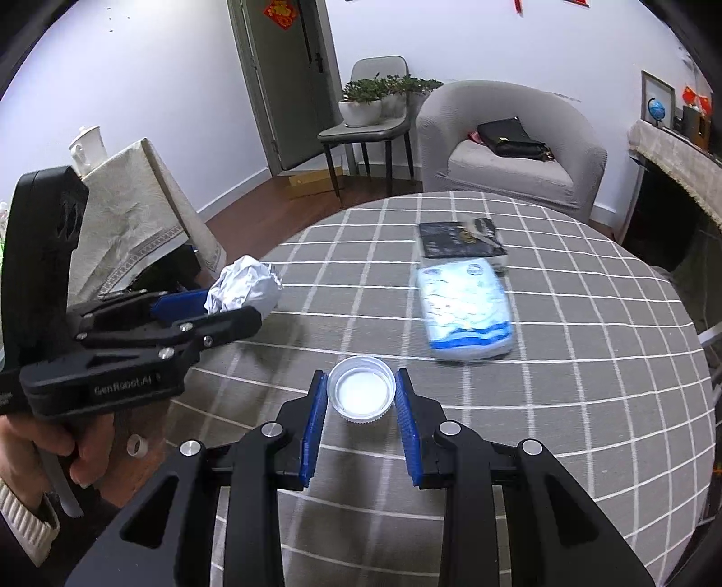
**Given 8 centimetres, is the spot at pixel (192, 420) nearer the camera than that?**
no

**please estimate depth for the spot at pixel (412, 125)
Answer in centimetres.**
133.6

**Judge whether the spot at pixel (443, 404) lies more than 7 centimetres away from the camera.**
yes

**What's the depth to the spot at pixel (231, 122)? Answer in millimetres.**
1642

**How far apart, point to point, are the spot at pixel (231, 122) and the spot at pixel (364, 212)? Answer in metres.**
2.124

